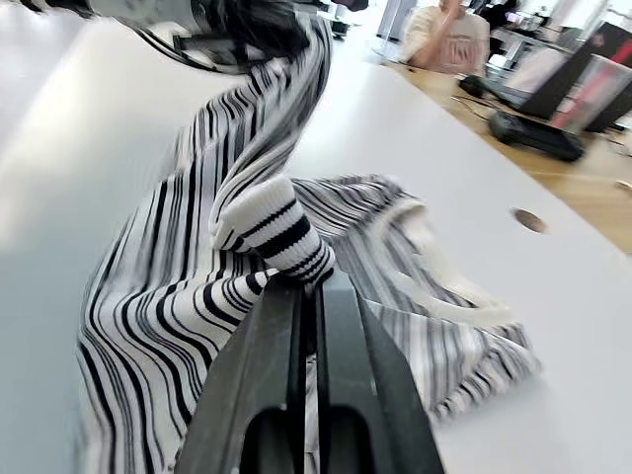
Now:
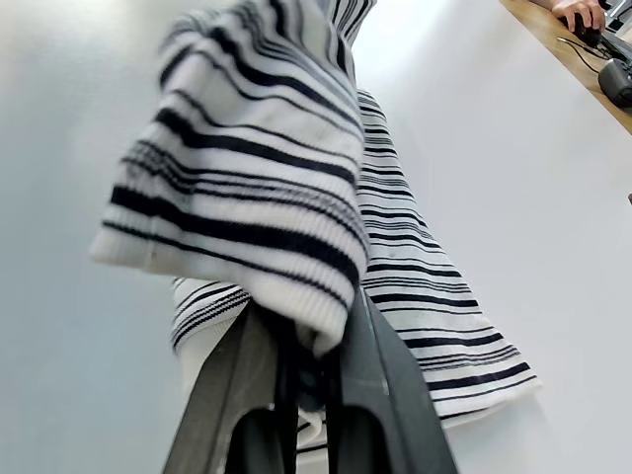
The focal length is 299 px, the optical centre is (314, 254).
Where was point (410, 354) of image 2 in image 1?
on the gripper
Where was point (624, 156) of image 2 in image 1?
[508, 183]
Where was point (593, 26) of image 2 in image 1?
[480, 81]
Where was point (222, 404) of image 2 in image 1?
on the gripper
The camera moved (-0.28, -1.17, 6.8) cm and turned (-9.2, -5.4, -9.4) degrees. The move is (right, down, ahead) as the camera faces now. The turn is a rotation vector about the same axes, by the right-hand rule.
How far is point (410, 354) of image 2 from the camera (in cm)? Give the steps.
In image 1: it moves with the camera, so can't triangulate
Estimated depth ≈ 6.3 cm
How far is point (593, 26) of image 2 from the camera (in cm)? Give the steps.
In image 1: (480, 81)
Lens distortion: too large to triangulate
Estimated depth ≈ 67.2 cm
